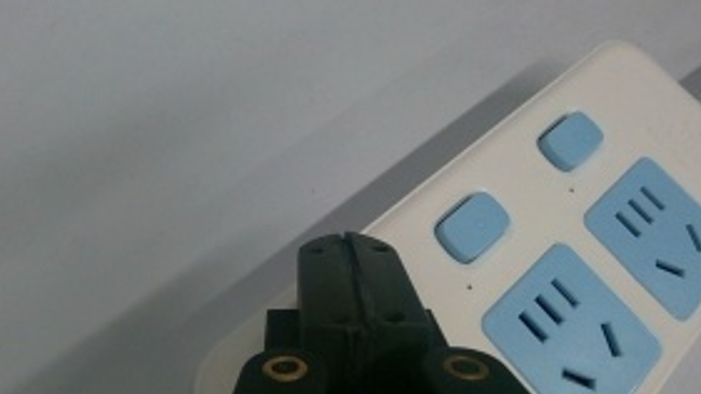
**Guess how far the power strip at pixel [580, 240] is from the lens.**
13.1 cm.

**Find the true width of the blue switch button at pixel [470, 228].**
1.2 cm.

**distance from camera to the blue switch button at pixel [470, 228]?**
12.6 cm.

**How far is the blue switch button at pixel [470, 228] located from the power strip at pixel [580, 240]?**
2.9 cm.

